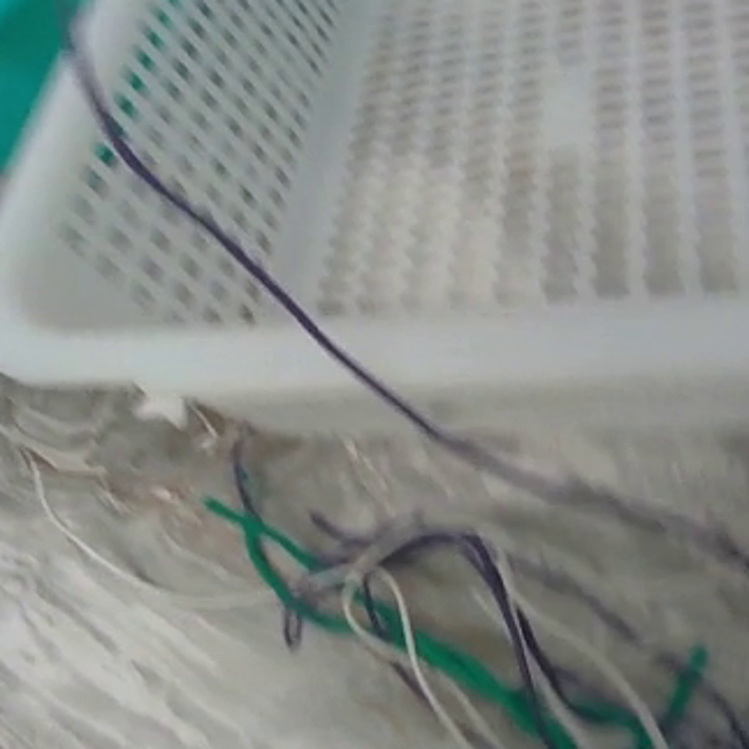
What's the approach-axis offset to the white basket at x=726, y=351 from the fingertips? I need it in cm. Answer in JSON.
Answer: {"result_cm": 6.6}
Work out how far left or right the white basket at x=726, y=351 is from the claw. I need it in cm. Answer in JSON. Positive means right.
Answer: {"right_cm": 6.1}
